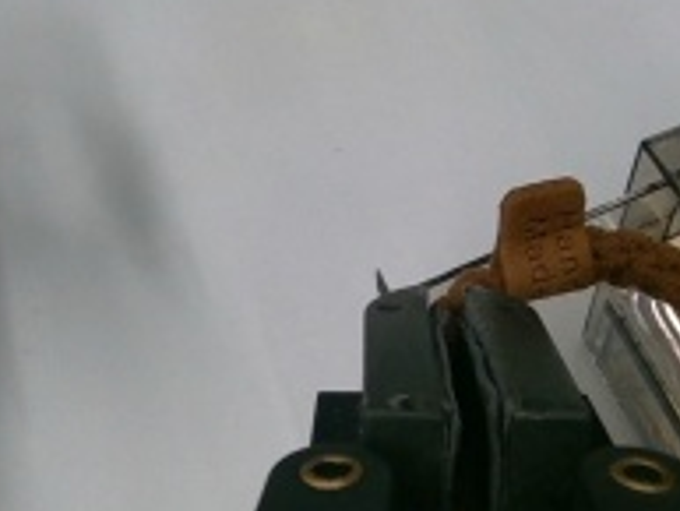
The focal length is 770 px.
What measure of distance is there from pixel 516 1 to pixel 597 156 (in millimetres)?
83

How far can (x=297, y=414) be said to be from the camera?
248mm

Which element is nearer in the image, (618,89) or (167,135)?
(618,89)

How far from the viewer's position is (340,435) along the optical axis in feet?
0.276

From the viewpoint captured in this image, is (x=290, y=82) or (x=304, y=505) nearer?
(x=304, y=505)

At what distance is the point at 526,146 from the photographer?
11.14 inches

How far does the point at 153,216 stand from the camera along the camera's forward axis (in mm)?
296

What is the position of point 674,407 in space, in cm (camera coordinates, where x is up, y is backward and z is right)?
(-4.0, -19.8, 8.9)

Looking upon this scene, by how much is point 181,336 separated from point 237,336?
0.021 m

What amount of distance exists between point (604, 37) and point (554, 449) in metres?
0.266

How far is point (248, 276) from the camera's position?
0.276 metres

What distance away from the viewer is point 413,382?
3.14 inches

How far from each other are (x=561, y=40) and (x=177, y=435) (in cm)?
20.8

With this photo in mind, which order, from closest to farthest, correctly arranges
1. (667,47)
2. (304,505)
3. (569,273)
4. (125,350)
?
1. (304,505)
2. (569,273)
3. (125,350)
4. (667,47)

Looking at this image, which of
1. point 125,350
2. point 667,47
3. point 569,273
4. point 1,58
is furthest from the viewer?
point 1,58

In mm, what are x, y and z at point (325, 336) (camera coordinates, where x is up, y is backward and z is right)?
(-28, -260, -5)

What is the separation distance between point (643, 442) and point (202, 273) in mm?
159

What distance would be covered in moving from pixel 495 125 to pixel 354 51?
0.069 meters

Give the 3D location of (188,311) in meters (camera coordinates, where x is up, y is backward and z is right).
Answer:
(-0.020, -0.273, -0.053)

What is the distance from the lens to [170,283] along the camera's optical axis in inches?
11.05

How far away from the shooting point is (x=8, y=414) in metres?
0.266

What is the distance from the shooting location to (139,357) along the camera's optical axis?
268 millimetres
